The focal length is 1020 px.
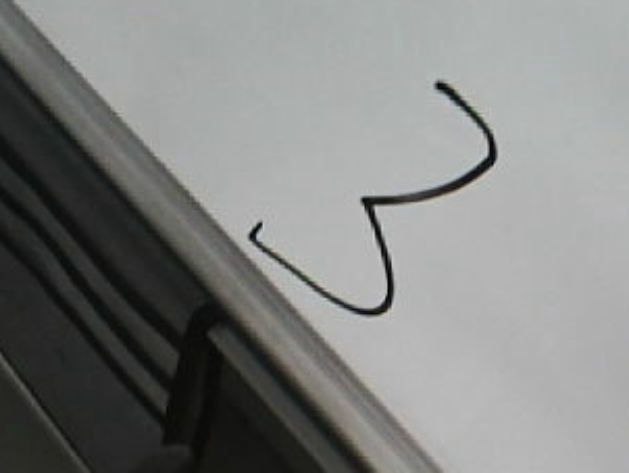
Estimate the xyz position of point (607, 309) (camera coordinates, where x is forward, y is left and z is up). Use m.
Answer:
(0.305, -0.089, -0.022)

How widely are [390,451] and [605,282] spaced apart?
96 mm

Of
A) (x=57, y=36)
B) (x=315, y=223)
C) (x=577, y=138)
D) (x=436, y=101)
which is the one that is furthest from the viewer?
(x=57, y=36)

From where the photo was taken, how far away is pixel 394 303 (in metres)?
0.35

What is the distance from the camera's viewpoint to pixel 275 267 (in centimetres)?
37.5

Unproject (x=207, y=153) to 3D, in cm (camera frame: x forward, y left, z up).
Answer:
(39.1, 4.0, 3.1)

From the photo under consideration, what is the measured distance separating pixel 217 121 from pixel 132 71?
0.153 feet

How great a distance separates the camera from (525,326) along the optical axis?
32.0 centimetres

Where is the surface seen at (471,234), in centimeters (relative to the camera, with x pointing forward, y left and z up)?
(33.0, -5.1, 0.1)

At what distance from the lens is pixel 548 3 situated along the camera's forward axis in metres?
0.31

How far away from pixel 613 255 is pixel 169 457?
22.0cm

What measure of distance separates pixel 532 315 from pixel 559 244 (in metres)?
0.02

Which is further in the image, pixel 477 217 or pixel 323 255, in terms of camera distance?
pixel 323 255

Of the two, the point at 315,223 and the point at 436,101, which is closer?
the point at 436,101

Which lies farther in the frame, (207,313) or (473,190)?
(207,313)

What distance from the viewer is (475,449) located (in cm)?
33.1

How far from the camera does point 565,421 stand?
31.3cm

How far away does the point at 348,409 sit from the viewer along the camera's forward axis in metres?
0.35

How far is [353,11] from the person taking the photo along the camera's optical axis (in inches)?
13.97

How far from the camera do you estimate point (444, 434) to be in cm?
33.8

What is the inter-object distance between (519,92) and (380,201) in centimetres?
6.2

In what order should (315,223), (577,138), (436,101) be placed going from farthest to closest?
(315,223)
(436,101)
(577,138)

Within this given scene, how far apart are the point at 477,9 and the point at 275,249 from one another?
0.371 feet
